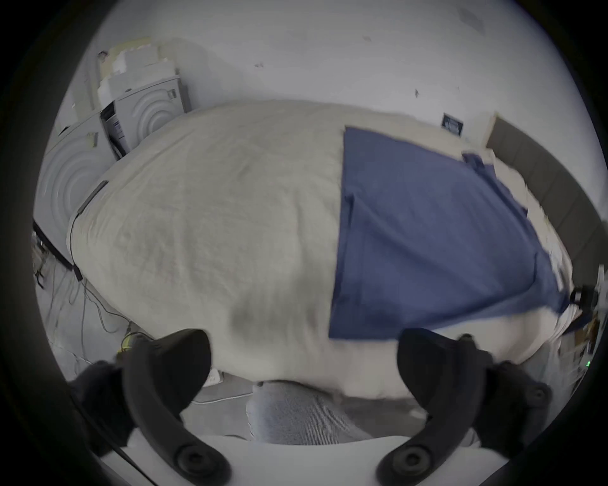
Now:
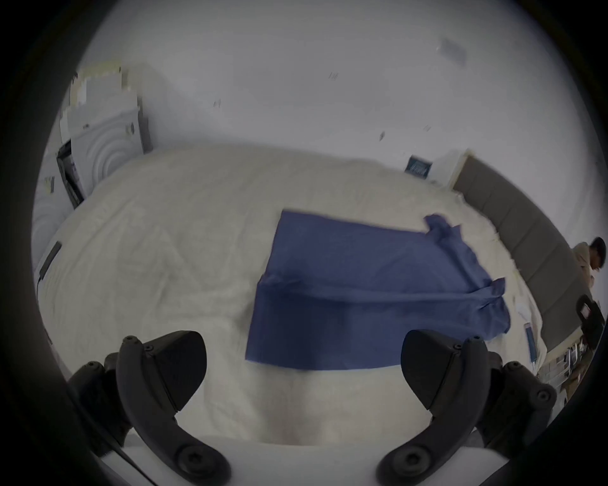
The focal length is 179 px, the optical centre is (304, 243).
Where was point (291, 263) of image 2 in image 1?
[363, 151]
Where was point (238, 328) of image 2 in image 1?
[328, 180]
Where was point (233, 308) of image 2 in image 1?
[321, 170]
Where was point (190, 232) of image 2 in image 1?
[266, 136]
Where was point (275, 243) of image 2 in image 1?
[346, 141]
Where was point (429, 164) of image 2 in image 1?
[461, 124]
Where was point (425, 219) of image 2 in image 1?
[462, 154]
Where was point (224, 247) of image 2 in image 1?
[302, 141]
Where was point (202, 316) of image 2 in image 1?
[292, 174]
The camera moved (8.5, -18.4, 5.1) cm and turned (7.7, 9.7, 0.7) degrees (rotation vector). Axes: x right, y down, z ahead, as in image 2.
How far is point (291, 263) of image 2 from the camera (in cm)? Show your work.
In image 1: (363, 151)
Lens distortion: too large to triangulate
Depth by eye ≈ 32.2 cm
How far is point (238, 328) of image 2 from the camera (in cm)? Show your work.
In image 1: (328, 180)
Lens distortion: too large to triangulate
Depth by eye ≈ 22.8 cm
